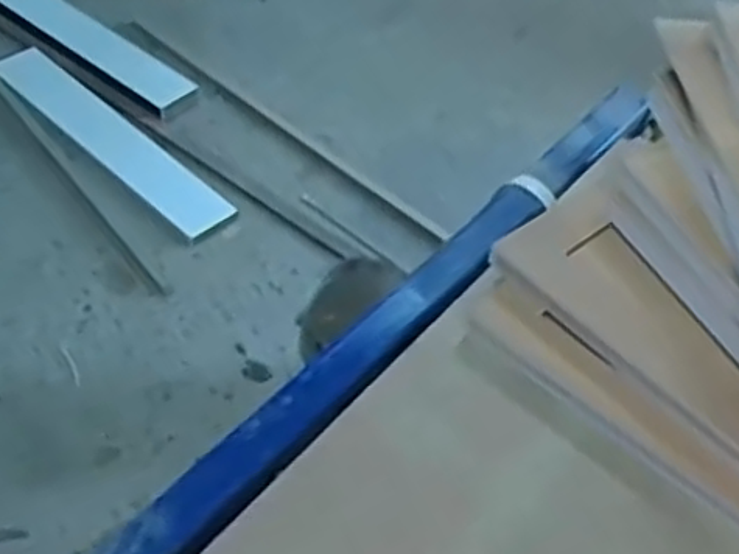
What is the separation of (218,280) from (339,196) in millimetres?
293

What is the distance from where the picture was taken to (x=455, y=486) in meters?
0.594

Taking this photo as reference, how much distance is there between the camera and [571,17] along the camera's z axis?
2.307 metres

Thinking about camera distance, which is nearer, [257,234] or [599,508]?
[599,508]

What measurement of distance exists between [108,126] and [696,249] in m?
1.320

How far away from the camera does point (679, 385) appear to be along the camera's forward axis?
25.67 inches

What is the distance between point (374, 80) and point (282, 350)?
80.2 cm

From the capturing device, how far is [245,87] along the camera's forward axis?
1914 mm

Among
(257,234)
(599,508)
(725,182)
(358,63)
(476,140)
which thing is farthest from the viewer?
(358,63)

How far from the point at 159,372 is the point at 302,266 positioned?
31.7 cm

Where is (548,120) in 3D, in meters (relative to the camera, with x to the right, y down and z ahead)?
(0.366, -0.320, 1.916)

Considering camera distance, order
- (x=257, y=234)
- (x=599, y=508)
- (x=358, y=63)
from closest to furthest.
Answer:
(x=599, y=508), (x=257, y=234), (x=358, y=63)

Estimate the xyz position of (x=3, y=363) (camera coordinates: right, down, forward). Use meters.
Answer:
(-0.549, 0.130, 1.374)

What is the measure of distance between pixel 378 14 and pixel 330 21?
136 mm

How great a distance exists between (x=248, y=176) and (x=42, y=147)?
0.389 m

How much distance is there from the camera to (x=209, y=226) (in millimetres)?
1605

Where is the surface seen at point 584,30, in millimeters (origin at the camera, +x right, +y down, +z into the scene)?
(517, -595, 2261)

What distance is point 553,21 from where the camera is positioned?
2.262m

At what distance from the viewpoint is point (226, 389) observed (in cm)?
140.5

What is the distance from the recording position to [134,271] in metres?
1.527

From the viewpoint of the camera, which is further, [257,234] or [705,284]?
[257,234]

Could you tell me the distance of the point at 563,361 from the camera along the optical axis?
684mm

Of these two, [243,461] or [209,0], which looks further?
[209,0]
